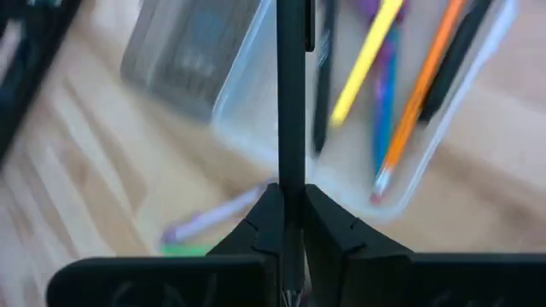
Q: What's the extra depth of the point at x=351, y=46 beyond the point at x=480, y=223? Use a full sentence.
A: The depth of the point at x=351, y=46 exceeds that of the point at x=480, y=223 by 1.6 inches.
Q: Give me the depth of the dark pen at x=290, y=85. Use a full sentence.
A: The camera sees the dark pen at x=290, y=85 at a depth of 3.9 inches.
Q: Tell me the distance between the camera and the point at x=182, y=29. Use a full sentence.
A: From the viewpoint of this photo, the point at x=182, y=29 is 10.8 inches away.
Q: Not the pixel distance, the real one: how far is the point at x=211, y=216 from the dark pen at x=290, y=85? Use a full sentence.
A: distance from the point at x=211, y=216 to the dark pen at x=290, y=85 is roughly 6.6 inches
